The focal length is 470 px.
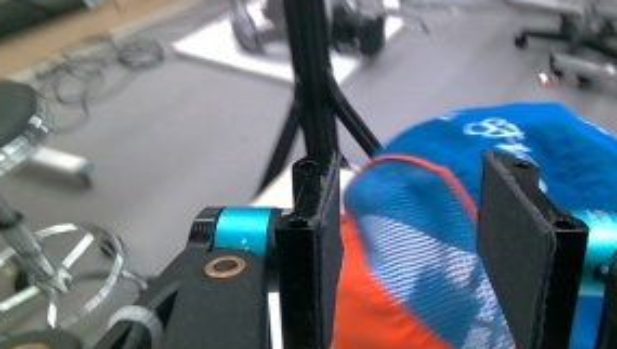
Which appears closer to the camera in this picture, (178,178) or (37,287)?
(37,287)

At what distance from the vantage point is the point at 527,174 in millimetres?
88

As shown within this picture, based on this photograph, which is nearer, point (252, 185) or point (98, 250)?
point (98, 250)

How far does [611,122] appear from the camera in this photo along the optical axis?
60.62 inches

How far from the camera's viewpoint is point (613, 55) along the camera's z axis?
69.17 inches

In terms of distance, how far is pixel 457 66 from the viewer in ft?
6.346

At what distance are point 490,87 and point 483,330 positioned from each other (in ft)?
5.947

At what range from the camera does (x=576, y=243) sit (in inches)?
2.73

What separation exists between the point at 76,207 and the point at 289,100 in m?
0.809

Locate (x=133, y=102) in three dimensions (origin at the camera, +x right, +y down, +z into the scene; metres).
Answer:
(-0.693, -0.287, 1.975)

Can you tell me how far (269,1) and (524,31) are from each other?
3.824ft

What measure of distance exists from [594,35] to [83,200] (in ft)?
6.686

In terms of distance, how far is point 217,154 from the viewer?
1.642m

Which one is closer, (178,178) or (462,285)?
(462,285)

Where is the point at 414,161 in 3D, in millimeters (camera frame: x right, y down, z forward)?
(41, -5, 179)

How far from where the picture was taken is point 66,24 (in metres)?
2.405

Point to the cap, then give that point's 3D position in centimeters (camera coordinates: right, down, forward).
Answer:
[576,159], at (9.7, -0.5, 15.9)

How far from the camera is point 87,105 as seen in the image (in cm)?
199.5
